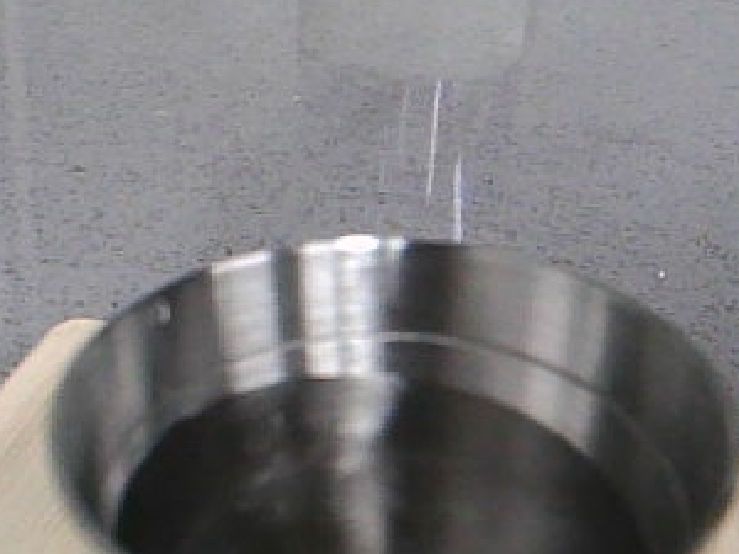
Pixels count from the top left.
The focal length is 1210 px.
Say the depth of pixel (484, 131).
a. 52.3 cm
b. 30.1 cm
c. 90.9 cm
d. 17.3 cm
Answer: a
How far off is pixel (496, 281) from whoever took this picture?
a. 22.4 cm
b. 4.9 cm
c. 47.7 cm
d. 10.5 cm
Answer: d
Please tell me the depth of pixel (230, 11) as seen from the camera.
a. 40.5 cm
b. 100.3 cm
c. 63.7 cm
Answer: c
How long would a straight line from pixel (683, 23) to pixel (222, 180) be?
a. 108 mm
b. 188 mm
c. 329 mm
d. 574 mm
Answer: c
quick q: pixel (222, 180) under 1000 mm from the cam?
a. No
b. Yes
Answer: b
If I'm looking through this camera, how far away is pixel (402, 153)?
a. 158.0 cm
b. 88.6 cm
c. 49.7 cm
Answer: c
